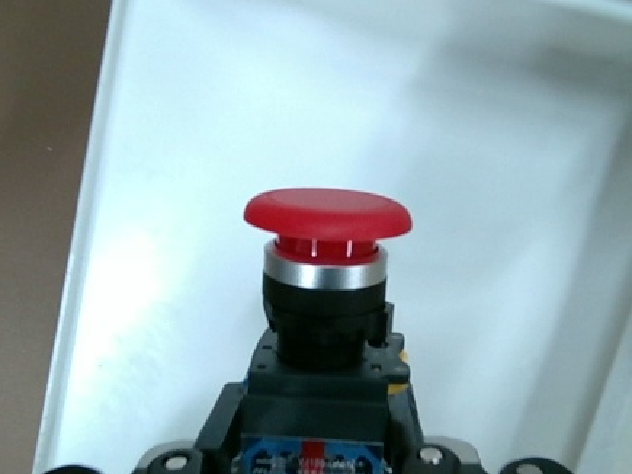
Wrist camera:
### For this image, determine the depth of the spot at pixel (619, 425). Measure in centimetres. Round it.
~24 cm

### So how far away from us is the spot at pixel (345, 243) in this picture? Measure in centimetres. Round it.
~12 cm

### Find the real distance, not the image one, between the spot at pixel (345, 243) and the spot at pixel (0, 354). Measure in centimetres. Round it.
~38 cm

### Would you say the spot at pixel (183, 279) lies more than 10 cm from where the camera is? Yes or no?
Yes

